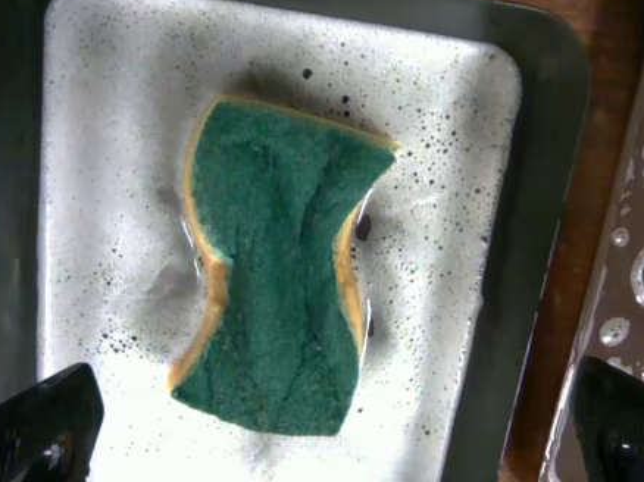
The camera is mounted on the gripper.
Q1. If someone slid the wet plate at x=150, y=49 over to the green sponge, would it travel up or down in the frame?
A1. Down

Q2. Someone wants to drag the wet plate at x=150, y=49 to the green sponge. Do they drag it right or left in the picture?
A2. Right

